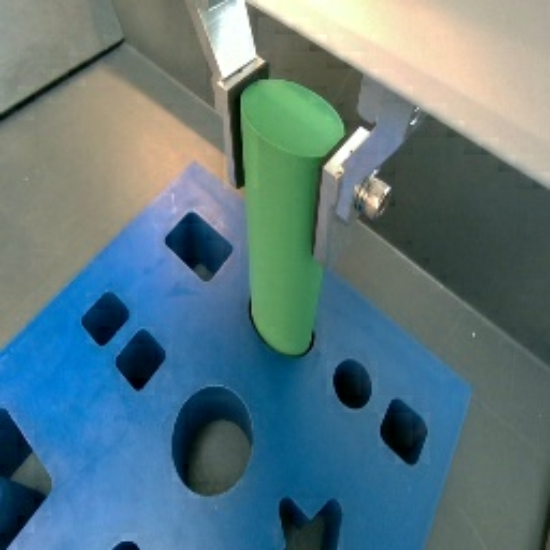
the point at (95, 222) depth from viewpoint: 29.4 cm
the point at (153, 117) depth from viewpoint: 35.7 cm
greater camera distance (the point at (321, 342), the point at (29, 71)): the point at (29, 71)
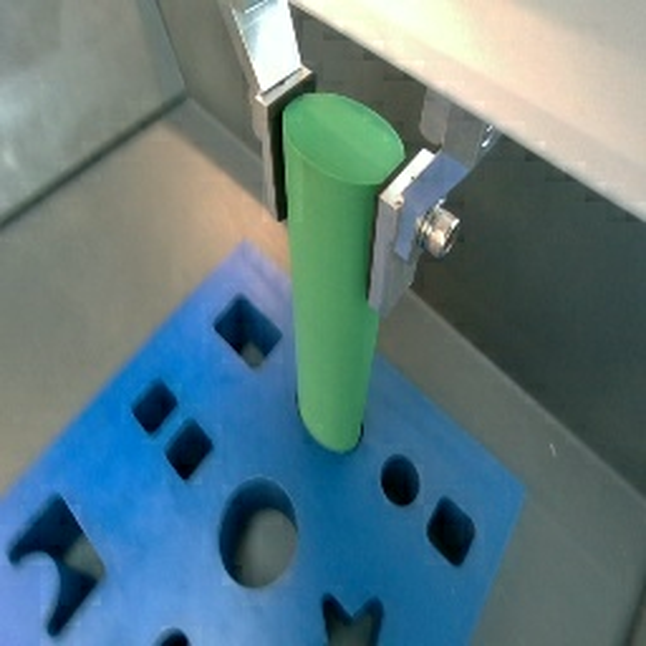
the point at (213, 458) depth from viewpoint: 22.9 cm
the point at (190, 304) depth from viewpoint: 27.4 cm
greater camera distance (the point at (132, 155), the point at (339, 104)): the point at (132, 155)
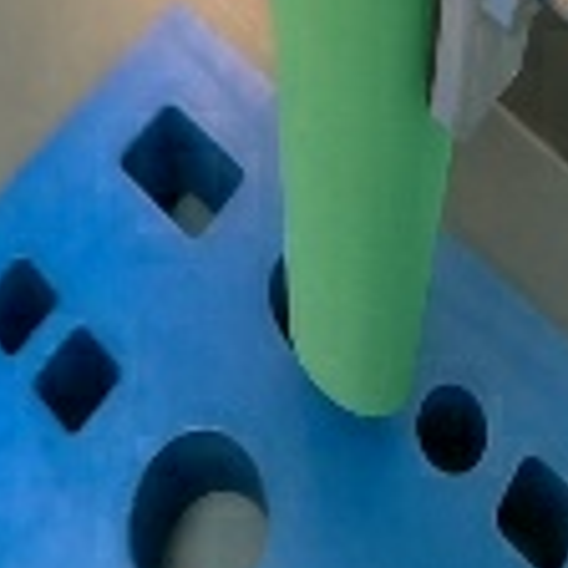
the point at (98, 190) depth from viewpoint: 29.6 cm
the point at (524, 256) depth from viewpoint: 33.1 cm
greater camera distance (the point at (327, 139), the point at (139, 509)): the point at (139, 509)
